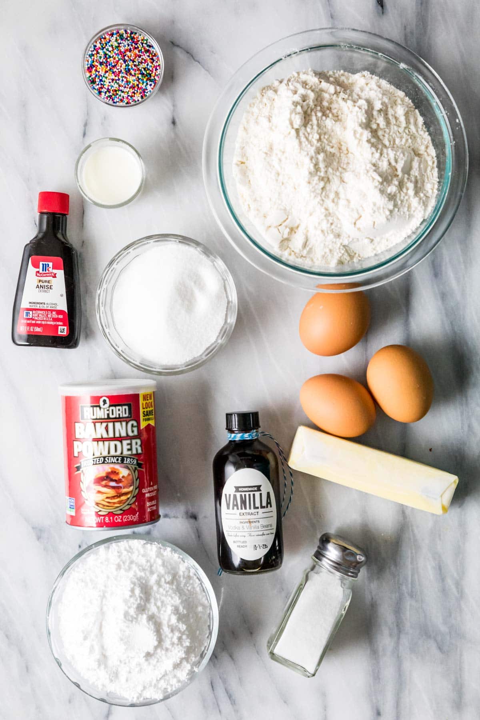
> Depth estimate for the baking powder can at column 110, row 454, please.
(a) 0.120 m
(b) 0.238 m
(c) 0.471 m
(c)
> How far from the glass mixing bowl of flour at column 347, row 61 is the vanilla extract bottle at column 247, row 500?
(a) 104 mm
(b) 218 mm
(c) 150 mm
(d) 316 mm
(d)
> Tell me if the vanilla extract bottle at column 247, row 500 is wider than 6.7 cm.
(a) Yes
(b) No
(b)
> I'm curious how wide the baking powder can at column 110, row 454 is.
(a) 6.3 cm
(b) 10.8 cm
(a)
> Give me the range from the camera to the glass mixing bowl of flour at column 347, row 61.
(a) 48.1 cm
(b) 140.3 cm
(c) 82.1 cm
(a)
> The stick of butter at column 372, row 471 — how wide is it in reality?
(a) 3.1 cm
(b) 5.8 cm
(a)
